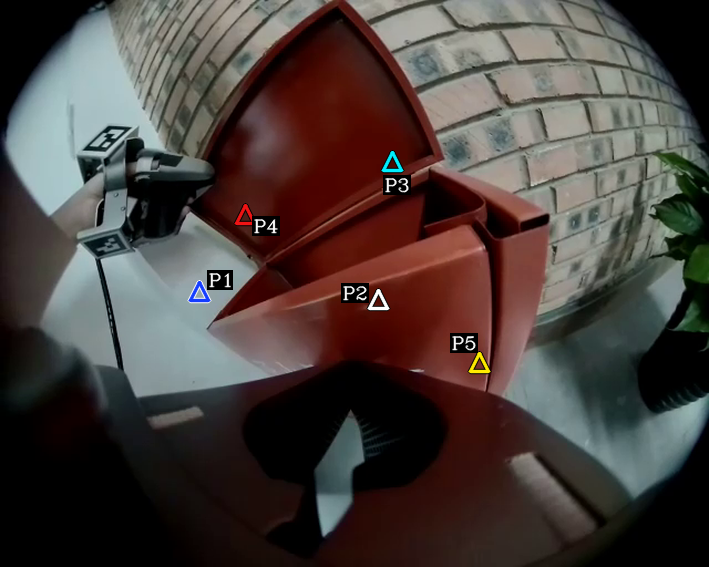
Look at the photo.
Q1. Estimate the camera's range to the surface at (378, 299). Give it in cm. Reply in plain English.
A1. It's 6.1 cm away.

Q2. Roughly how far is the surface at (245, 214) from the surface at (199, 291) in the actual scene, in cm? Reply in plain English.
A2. Straight line: 18.1 cm.

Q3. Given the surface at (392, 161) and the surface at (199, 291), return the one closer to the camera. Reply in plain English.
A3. The surface at (392, 161), it seems.

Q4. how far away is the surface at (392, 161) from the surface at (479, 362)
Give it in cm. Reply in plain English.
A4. They're about 21.8 cm apart.

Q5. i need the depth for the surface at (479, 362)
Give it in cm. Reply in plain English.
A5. Depth: 7.2 cm.

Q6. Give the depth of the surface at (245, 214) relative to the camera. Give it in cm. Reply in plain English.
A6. 27.4 cm from the camera.

